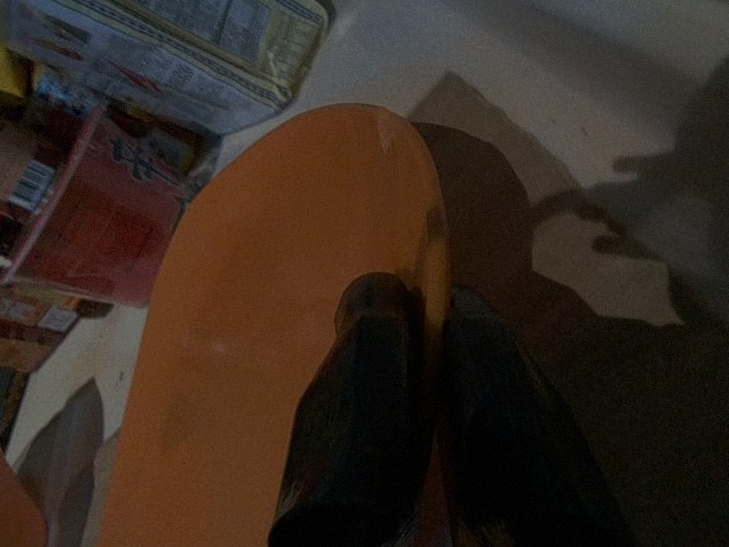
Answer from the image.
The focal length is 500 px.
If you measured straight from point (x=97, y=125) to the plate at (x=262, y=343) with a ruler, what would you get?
I get 0.187 m.
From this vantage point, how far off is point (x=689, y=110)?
Point (x=689, y=110) sits about 0.103 m away.
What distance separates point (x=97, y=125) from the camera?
0.286 m or so.
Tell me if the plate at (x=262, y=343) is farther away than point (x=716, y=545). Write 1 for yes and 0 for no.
1
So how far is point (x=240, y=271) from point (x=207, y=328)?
Straight line: 0.032 m.
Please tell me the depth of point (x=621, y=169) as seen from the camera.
It's about 0.113 m away.
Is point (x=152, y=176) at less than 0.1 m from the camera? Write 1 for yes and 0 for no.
0
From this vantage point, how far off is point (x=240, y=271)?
About 0.209 m.
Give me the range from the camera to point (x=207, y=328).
The depth is 0.219 m.
